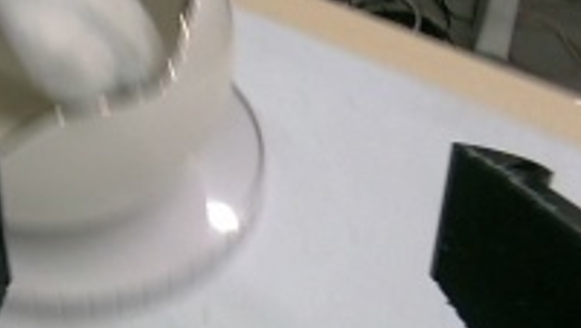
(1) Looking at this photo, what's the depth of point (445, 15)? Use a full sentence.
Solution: The distance from the camera to point (445, 15) is 1.683 metres.
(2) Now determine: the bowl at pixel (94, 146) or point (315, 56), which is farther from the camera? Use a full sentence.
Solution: Comparing how far the bowl at pixel (94, 146) and point (315, 56) are from the camera, the farther is point (315, 56).
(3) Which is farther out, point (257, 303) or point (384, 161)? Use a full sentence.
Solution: From the camera's viewpoint, the farther of point (257, 303) and point (384, 161) is point (384, 161).
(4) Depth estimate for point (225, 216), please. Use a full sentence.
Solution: Point (225, 216) is at a depth of 0.250 metres.
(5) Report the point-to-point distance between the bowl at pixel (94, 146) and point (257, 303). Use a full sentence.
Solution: distance from the bowl at pixel (94, 146) to point (257, 303) is roughly 0.096 metres
